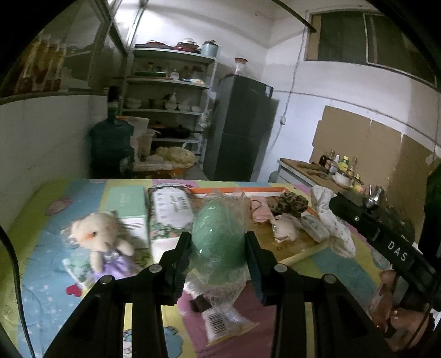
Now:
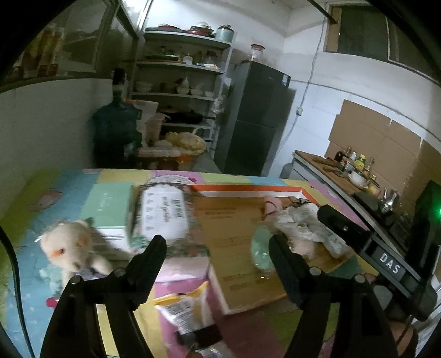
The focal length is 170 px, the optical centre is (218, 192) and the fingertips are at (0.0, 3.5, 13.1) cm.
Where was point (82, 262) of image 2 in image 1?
[111, 243]
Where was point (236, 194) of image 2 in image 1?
[227, 195]
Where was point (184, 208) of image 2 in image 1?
[188, 203]
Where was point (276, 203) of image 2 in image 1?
[261, 201]
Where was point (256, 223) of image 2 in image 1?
[246, 217]
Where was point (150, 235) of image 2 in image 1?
[165, 222]
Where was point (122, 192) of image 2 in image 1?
[138, 192]
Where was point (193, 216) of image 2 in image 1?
[196, 208]
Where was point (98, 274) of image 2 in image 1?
[122, 255]
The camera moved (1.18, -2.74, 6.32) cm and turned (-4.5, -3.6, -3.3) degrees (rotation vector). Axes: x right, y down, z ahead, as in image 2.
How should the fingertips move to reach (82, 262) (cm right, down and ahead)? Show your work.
In image 1: (111, 243)
Lens distortion: too large to triangulate
Depth ≈ 10.7 cm
Right of the camera ≈ -12.5 cm
Down from the camera ≈ 6.5 cm
From the fingertips = (right, down, depth) - fingertips = (-12.5, 6.5, 10.7) - (0.0, 3.5, 13.1) = (-12.5, 3.0, -2.4) cm
Would closing now pinch that exact spot? no
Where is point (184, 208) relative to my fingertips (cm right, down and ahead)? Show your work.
In image 1: (188, 203)
Lens distortion: small
With the camera's turn undone = (188, 203) rotated by (4.5, 3.6, 3.3) degrees = (199, 188)
Shift in y = 188 - 208 = -20 px
Pixels from centre = 188 - 192 = -4 px
Depth = (focal length · move down - pixels from centre · move ahead) / shift = (170 · (-2.74) - (-4) · 6.32) / (-20) = (-465.8 - (-25.28)) / (-20) = -440.52 / (-20) = 22.0 cm
Right of the camera = (x - centre x) · depth / focal length = (184 - 218) · 22.0 / 170 = -4.4 cm
Down from the camera = (y - centre y) · depth / focal length = (208 - 192) · 22.0 / 170 = 2.1 cm
From the fingertips = (right, down, depth) - fingertips = (-4.4, 2.1, 22.0) - (0.0, 3.5, 13.1) = (-4.4, -1.4, 8.9) cm
Would closing now pinch that exact spot? no
